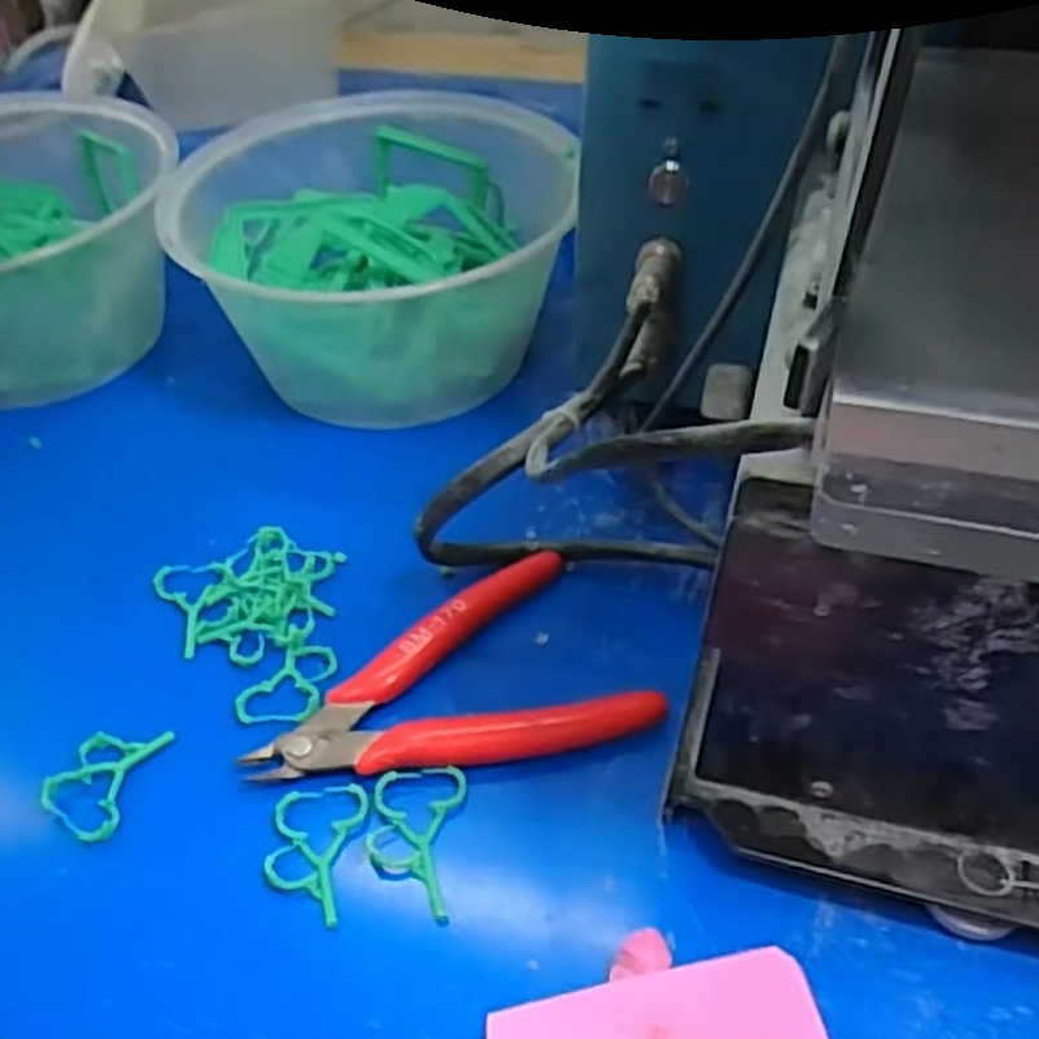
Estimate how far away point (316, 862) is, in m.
0.269
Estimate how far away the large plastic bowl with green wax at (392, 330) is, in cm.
41.8
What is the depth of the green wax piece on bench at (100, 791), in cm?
29.1
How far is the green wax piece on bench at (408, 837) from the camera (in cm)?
27.2
